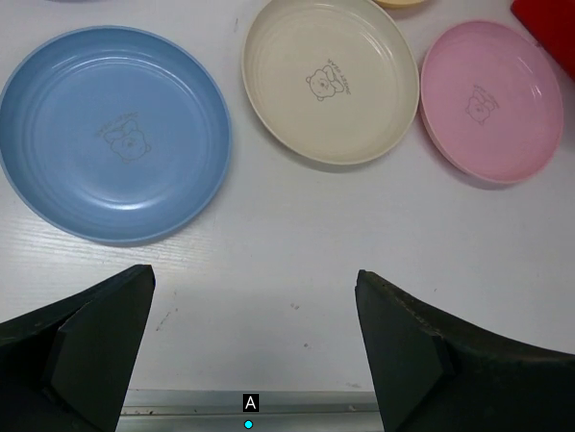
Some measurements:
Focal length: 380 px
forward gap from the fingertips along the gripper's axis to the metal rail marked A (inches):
0.3
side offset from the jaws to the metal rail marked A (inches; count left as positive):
+0.5
